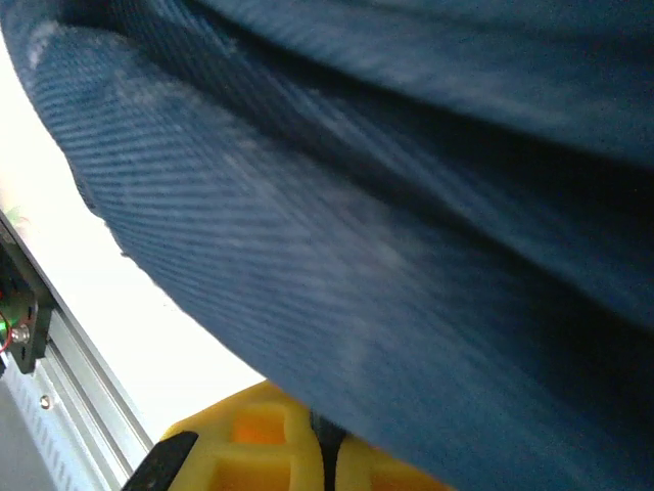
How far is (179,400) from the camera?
0.183 meters

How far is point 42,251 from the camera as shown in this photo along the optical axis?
276 millimetres

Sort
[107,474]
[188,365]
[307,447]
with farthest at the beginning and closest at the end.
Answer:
[107,474], [188,365], [307,447]

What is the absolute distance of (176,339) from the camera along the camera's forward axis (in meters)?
0.183

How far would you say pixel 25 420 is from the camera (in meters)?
0.313

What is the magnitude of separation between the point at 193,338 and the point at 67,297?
132mm

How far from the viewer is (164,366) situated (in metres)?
0.190

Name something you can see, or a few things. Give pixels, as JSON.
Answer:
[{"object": "backpack", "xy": [409, 257]}]

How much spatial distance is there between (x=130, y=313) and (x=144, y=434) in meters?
0.062

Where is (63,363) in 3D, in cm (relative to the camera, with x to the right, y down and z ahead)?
(-17.5, 8.1, 26.8)

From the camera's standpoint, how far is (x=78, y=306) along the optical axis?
245 millimetres

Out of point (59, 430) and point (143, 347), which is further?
point (59, 430)

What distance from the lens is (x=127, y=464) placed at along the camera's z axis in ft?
0.714

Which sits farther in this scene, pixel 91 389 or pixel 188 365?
pixel 91 389

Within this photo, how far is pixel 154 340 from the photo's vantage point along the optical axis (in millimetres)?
194

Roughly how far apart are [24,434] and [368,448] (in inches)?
14.80

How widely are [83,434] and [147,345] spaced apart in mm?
109

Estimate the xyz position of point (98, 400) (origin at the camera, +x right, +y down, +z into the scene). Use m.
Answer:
(-0.134, 0.093, 0.235)
